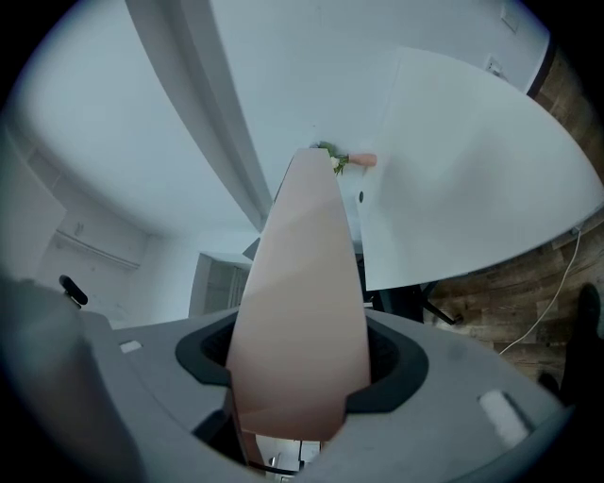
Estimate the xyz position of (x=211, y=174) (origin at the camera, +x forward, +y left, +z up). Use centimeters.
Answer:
(57.6, 42.8, 30.9)

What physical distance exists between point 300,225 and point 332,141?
2.137 feet

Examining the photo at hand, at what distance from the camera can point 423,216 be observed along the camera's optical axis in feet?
0.994

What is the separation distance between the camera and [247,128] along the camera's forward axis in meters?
0.518

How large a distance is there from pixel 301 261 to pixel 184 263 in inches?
67.83

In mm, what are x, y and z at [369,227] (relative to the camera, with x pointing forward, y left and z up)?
(682, -344, 61)

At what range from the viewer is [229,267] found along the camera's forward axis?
3632 mm

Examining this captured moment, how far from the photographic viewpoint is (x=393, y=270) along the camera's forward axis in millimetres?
448

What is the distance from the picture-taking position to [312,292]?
0.084 m

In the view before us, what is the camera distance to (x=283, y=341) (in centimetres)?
6.4

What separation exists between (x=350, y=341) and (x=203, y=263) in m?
1.702

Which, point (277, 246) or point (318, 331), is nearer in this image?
point (318, 331)

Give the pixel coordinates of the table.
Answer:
(472, 161)

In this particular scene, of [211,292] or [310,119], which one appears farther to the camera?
[211,292]

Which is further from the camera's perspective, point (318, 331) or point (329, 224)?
point (329, 224)

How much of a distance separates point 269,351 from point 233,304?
403.5 centimetres

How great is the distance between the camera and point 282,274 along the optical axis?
92 mm

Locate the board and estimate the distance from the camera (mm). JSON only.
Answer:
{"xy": [302, 303], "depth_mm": 79}

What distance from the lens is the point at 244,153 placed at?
0.644 m
